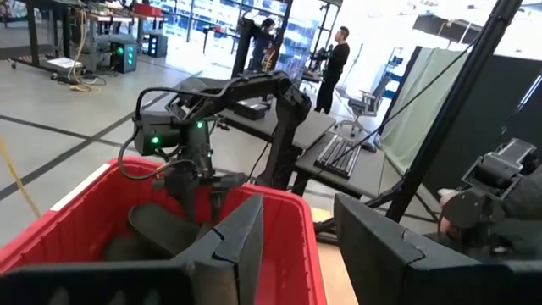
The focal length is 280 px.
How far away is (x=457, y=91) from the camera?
650 millimetres

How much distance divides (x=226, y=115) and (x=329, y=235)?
699 mm

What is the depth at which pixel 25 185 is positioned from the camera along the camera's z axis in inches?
75.76

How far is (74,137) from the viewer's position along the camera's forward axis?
263.5 centimetres

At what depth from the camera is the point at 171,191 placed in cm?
52.1

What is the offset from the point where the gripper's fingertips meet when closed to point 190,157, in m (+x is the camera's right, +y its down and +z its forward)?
(-0.165, -0.016, 0.405)

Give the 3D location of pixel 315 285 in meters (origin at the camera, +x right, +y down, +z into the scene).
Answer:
(0.065, 0.201, 0.423)

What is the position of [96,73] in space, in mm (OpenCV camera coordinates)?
(-2868, -1337, 4418)

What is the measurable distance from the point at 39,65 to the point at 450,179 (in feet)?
18.831

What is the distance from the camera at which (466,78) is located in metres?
0.633

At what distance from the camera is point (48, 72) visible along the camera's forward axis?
3885 millimetres

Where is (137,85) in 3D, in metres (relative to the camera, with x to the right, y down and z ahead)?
(-2.187, -1.134, 4.396)

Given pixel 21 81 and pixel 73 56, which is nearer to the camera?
pixel 21 81

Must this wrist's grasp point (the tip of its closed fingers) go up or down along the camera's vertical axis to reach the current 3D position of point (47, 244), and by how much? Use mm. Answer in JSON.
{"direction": "down", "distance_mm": 107}

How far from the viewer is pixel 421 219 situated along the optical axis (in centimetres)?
311.9

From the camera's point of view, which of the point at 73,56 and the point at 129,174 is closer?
the point at 129,174

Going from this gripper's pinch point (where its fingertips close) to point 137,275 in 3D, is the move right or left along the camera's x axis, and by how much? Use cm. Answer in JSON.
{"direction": "left", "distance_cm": 2.8}

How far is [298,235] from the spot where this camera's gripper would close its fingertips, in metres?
0.480

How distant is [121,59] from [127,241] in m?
5.081

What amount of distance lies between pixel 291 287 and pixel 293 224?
13.7 cm

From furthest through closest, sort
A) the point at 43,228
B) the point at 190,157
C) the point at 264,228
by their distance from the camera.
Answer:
the point at 264,228 > the point at 190,157 > the point at 43,228

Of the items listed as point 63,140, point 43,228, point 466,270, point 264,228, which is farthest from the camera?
point 63,140

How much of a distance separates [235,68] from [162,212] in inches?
34.34

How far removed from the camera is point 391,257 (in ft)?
0.209

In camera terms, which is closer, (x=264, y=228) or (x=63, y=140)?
(x=264, y=228)

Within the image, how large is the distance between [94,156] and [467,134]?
4.054 m

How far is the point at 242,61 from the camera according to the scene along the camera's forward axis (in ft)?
4.159
